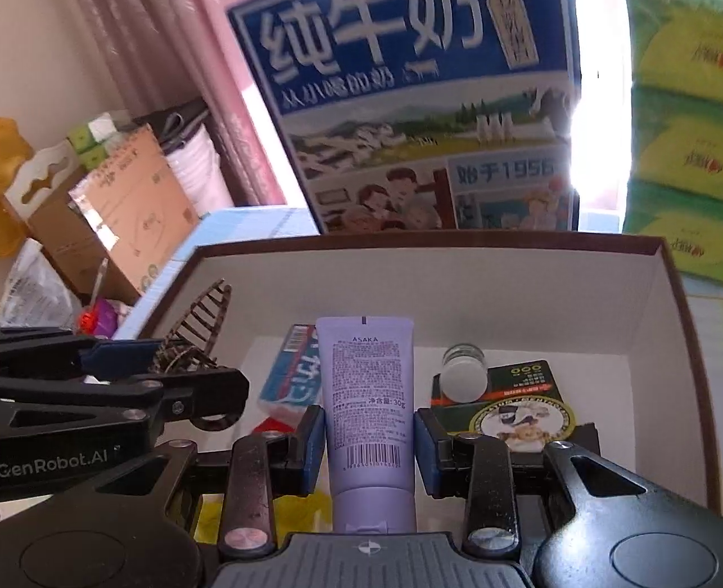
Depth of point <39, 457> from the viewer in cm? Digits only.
7.8
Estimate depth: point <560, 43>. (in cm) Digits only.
21.7
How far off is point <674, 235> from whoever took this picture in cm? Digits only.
29.1
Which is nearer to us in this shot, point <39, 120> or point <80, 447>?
point <80, 447>
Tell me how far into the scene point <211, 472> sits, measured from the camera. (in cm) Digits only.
8.2
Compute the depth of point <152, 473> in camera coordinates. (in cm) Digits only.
7.5
